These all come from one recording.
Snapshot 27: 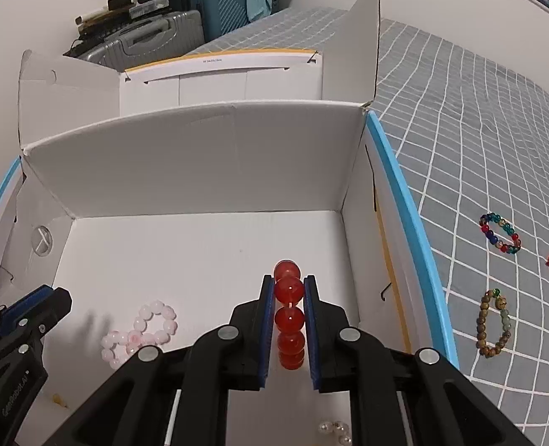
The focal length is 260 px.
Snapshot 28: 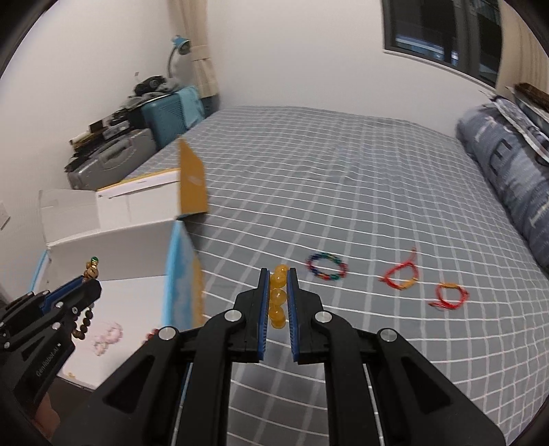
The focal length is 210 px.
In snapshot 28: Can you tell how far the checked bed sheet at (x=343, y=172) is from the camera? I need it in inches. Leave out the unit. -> 24.1
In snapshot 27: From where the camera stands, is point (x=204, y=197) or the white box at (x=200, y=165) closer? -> white box at (x=200, y=165)
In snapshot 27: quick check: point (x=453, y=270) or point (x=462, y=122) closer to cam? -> point (x=453, y=270)
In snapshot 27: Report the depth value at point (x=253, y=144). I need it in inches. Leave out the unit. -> 7.3
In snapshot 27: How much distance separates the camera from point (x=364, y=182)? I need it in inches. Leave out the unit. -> 6.8
